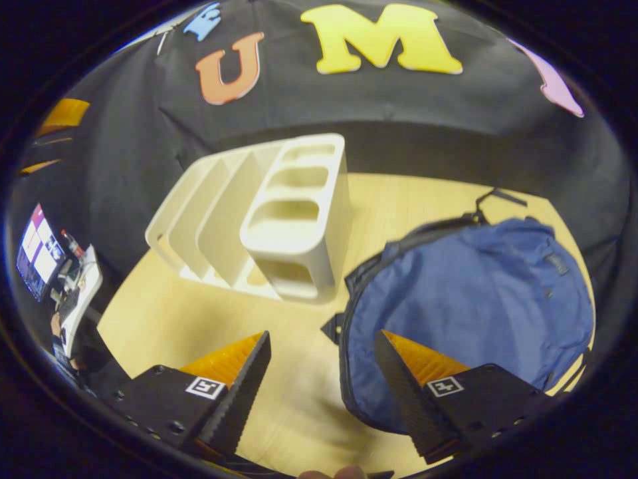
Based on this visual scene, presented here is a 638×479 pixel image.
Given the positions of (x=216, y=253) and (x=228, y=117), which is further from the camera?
(x=228, y=117)

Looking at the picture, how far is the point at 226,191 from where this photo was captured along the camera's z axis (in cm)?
35.1

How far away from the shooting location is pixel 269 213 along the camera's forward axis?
12.07 inches

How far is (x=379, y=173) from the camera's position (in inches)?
25.01

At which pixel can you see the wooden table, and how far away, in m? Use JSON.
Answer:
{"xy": [189, 320], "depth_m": 0.360}

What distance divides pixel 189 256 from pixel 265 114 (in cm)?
53.8

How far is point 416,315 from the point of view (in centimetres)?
25.4

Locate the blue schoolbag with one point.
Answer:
(467, 299)

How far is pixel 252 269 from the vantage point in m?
0.418

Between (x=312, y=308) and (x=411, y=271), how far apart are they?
0.169 m

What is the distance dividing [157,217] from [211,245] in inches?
7.86

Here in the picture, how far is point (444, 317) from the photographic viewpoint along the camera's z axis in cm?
23.9

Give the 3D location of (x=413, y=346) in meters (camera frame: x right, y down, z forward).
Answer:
(0.057, 0.071, 0.107)

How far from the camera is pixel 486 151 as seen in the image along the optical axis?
16.08 inches

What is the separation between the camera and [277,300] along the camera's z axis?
1.188 feet

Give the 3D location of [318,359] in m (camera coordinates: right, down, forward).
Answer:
(0.000, 0.195, 0.272)

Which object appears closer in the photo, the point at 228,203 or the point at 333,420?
the point at 333,420

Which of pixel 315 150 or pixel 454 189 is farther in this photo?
pixel 454 189

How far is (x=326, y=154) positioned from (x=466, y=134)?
38.0 centimetres
